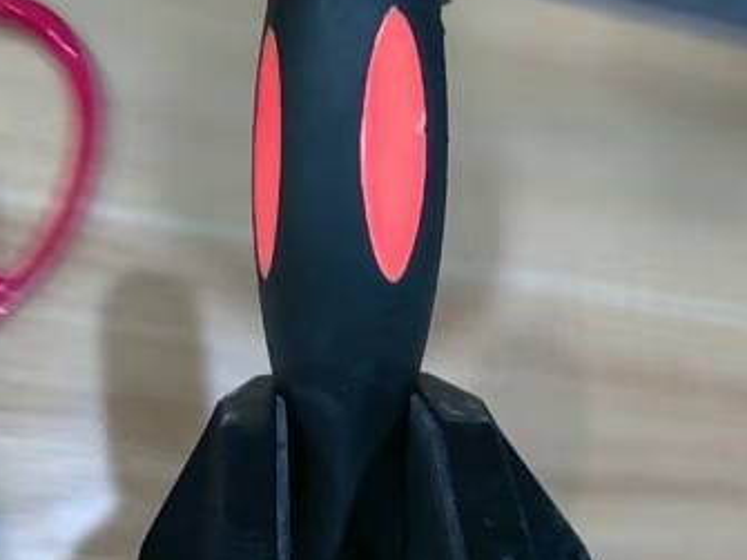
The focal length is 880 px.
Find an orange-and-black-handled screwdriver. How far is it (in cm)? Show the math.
Pixel: (353, 121)
Endpoints: (257, 255), (438, 255)
Span in the image = 438 - 257 = 181 px
Real span ~ 2.4 cm
Depth = focal length * real span / span in the image = 880 * 2.4 / 181 = 11.7 cm
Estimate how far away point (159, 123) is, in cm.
22.4
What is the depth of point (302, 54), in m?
0.114
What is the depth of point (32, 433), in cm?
19.3
